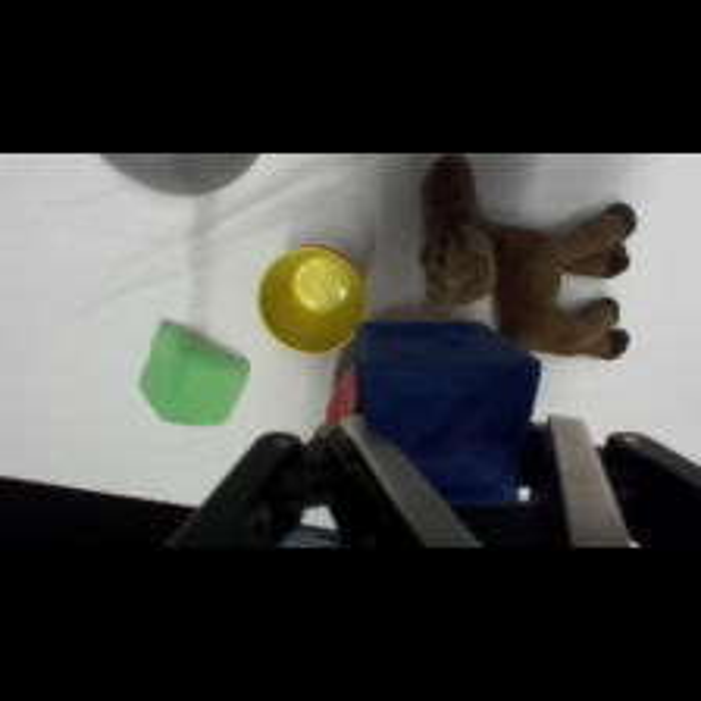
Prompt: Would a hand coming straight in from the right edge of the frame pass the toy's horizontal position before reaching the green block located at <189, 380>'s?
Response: yes

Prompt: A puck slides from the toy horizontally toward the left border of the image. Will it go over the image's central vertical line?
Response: yes

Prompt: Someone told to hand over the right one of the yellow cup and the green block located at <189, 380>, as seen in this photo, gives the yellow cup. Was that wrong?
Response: no

